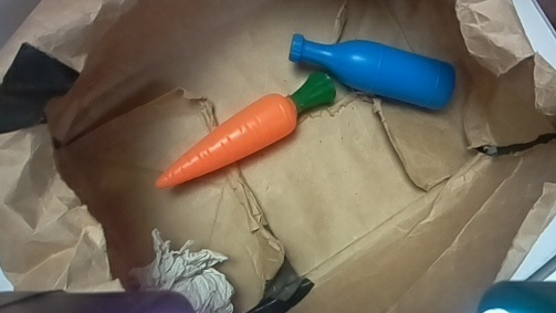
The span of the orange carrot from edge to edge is 2.6 cm.
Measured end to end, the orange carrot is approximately 12.2 cm.
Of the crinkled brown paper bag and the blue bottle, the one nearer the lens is the crinkled brown paper bag.
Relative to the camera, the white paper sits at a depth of 20.2 cm.
